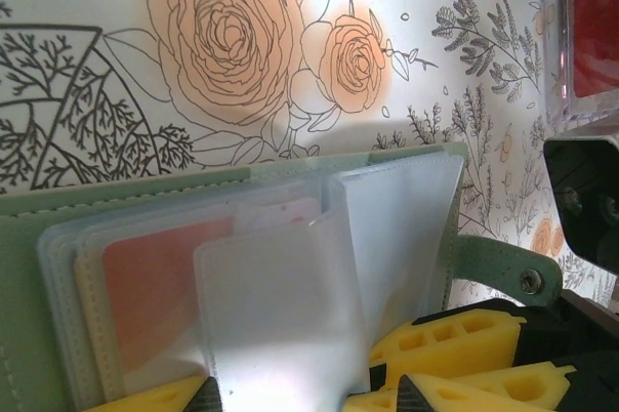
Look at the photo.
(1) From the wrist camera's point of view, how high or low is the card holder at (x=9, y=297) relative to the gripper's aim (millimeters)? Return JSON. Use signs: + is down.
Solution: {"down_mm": -32}
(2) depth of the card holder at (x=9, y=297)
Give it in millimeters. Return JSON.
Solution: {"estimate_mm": 71}
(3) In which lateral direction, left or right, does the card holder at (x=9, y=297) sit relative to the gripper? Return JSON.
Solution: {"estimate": "left"}
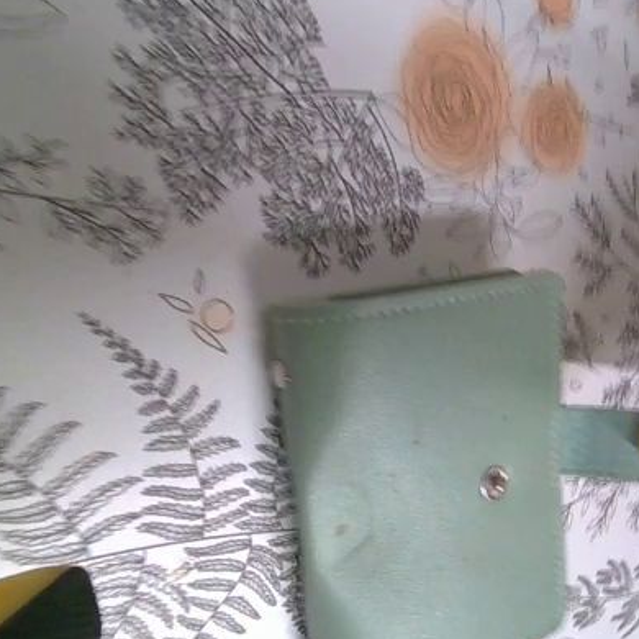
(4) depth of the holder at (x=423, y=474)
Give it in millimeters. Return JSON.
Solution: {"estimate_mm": 155}
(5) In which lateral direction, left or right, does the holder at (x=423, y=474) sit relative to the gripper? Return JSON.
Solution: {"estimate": "right"}
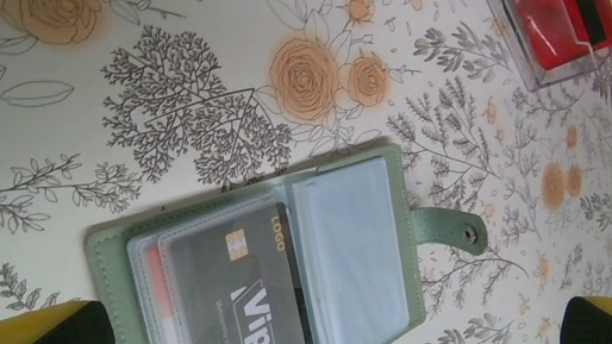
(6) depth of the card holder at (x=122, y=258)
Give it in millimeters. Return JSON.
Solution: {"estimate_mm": 165}
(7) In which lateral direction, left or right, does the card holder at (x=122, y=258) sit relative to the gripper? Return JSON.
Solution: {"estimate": "left"}
